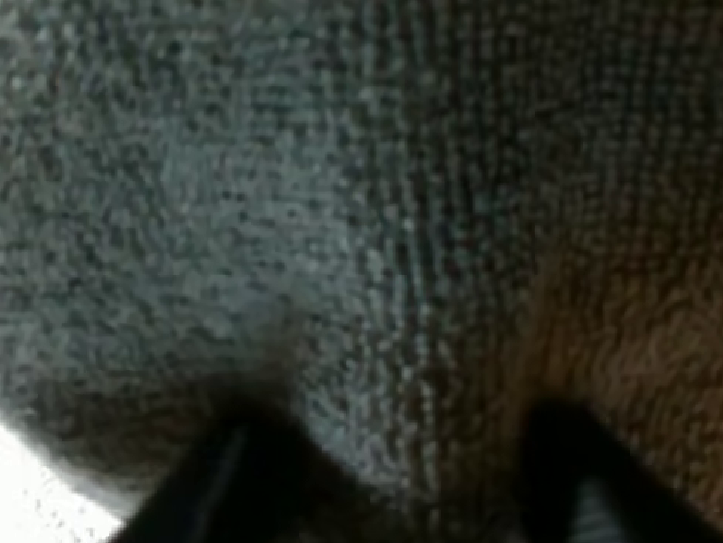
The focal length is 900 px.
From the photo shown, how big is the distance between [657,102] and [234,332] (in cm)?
6.2

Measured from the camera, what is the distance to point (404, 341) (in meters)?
0.111

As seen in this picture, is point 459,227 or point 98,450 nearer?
point 459,227

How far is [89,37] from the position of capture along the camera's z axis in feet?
0.362

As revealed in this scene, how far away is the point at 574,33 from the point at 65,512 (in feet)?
0.678

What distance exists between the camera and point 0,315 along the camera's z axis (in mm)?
127

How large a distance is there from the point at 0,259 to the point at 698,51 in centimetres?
9.6

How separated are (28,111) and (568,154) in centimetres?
6.9

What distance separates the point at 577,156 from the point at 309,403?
0.047 meters

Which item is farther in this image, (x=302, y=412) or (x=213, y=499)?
(x=302, y=412)

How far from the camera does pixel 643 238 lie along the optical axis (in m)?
0.121

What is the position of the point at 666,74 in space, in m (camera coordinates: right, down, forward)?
(0.038, -0.025, 0.114)

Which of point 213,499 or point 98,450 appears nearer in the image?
point 213,499

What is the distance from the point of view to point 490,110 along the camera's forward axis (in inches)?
4.19

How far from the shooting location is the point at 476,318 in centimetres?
11.1

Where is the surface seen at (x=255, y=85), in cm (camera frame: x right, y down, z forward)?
(-1.3, -2.2, 10.8)

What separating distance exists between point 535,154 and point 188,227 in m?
0.045

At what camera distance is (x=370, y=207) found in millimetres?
106

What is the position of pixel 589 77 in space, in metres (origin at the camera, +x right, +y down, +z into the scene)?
(0.028, -0.024, 0.113)

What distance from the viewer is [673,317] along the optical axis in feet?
0.414

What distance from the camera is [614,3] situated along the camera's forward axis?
0.110m
